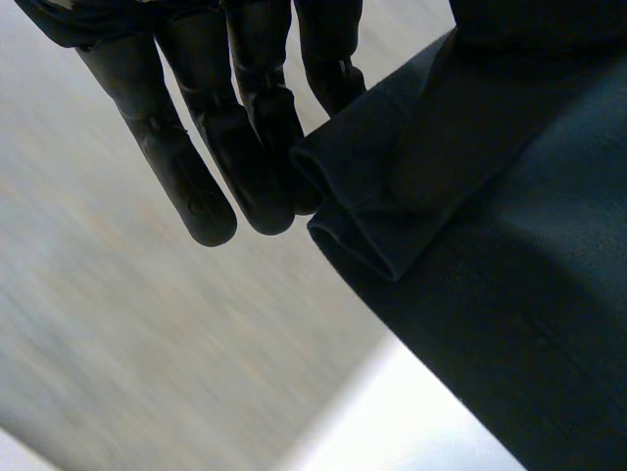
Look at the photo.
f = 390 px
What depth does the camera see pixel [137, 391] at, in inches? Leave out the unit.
21.0
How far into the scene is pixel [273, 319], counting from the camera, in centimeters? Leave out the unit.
58.4
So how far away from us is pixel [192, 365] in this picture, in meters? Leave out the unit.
0.553
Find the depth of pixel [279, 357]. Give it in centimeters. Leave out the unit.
58.6
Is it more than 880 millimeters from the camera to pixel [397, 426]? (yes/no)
No.
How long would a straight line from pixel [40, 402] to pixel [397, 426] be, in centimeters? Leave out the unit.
46.9
